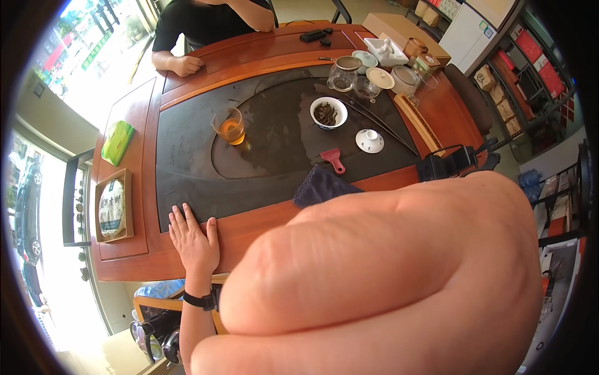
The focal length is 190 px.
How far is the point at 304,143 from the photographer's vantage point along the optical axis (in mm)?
482

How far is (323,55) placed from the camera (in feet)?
1.771

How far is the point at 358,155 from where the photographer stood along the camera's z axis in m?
0.468

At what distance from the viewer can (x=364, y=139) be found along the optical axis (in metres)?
0.464

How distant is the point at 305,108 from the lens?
50.4 centimetres

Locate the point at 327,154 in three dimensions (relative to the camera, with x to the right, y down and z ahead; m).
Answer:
(0.068, -0.081, 0.468)

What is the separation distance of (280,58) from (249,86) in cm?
15.1

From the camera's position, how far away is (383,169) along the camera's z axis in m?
0.435

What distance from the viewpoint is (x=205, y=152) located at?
461 mm

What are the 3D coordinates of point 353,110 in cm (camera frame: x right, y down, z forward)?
(15.5, -21.9, 50.5)

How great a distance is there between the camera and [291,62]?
531 mm

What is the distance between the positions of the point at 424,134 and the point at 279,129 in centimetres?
42.8

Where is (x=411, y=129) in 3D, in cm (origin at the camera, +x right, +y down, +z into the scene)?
(34.0, -17.4, 49.2)

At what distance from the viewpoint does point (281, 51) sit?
598 mm

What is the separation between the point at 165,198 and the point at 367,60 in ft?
2.360

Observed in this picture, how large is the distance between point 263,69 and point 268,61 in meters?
0.047

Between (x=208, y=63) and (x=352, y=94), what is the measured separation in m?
0.561
